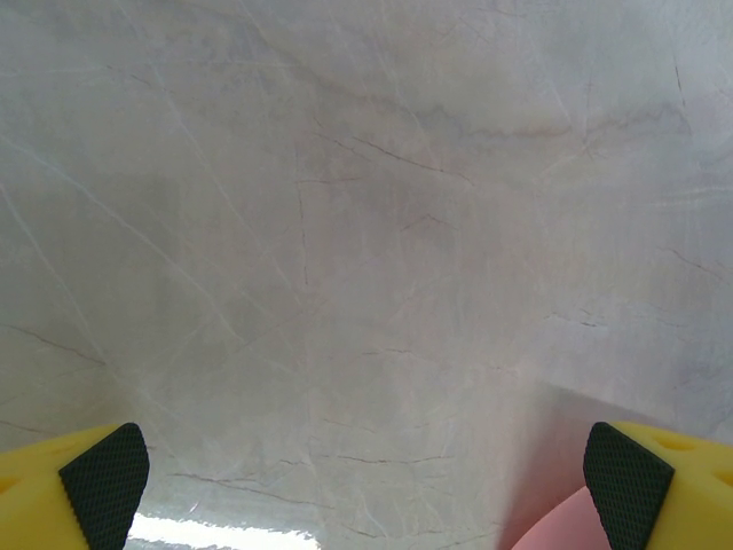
Q1. How much more remote from the camera is point 640,374 than point 239,499?
A1. 85 millimetres

Q2. what depth is point 277,494 at
A2. 122 millimetres

Q3. Is it more than 300 millimetres from the camera to point 549,134? Reply YES or NO.
A3. NO

Q4. Which sits further from the lens, point 604,303 or point 210,307?
A4. point 604,303

